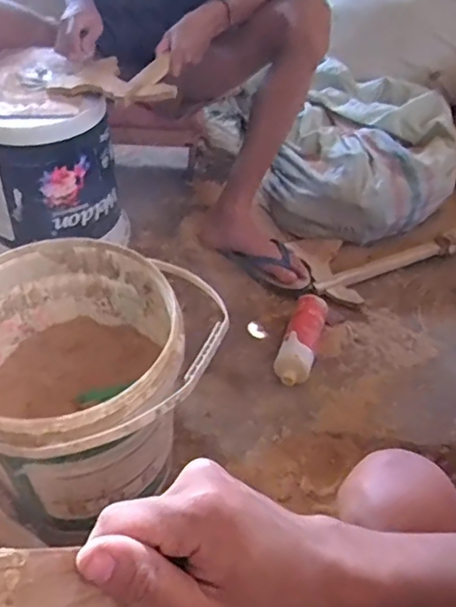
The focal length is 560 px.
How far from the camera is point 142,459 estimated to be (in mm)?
785

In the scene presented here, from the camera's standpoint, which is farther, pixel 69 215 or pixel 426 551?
pixel 69 215

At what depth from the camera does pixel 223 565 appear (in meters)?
0.26

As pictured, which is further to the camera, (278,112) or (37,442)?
(278,112)

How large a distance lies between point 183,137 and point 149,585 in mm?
1185

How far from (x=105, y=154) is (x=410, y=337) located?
0.70 metres

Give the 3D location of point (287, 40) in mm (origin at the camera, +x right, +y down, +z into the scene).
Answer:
(110, -489, 1019)

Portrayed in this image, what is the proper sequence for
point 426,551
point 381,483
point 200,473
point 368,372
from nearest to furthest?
point 200,473 → point 426,551 → point 381,483 → point 368,372

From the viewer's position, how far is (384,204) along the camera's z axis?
3.947ft

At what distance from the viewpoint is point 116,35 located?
1.17 metres

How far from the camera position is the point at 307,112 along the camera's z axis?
51.79 inches

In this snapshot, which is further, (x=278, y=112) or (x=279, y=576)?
(x=278, y=112)

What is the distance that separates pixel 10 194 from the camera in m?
1.03

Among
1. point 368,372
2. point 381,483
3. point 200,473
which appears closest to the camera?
point 200,473

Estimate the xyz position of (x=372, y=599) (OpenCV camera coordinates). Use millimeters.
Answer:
(73, 150, 293)

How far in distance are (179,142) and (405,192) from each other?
0.53 metres

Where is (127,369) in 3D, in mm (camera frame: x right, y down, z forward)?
(-147, 95, 830)

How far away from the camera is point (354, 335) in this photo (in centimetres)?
113.0

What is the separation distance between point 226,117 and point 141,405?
1091 mm

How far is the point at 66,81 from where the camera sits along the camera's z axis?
100.6cm

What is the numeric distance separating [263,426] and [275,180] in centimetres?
62.4

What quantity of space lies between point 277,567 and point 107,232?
1001 mm

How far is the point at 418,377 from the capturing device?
3.497 ft
